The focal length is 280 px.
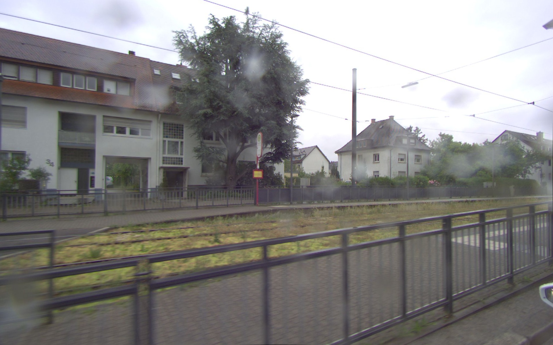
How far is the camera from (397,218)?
35.3 ft

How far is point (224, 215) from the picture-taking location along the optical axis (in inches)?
417

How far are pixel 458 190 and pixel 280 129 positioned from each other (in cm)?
1562

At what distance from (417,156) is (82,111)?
48820 millimetres

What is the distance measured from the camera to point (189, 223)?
31.0 ft

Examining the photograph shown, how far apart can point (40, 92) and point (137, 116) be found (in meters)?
5.74

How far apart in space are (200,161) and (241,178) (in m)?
6.27

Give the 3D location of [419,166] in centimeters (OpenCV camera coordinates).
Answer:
(2333, -124, 4697)

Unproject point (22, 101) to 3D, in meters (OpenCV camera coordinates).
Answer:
(-16.45, -4.51, 18.17)

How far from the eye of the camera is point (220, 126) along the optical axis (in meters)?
20.2

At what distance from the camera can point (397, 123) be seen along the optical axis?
169ft

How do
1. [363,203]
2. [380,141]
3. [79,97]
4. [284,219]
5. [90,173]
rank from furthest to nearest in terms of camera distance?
[380,141] > [90,173] > [79,97] > [363,203] > [284,219]

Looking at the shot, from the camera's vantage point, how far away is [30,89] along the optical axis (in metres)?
18.2

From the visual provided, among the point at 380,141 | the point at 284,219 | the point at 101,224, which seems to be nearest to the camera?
the point at 101,224

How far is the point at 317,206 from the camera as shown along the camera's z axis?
510 inches

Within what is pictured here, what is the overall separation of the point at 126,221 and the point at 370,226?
305 inches

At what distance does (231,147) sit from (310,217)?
12.3 m

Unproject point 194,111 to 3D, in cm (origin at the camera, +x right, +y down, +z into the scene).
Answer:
(-583, -421, 1964)

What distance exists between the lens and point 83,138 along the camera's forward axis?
19995 mm

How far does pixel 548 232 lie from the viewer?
4395mm

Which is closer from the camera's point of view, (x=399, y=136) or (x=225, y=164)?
(x=225, y=164)

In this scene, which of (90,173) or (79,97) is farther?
(90,173)
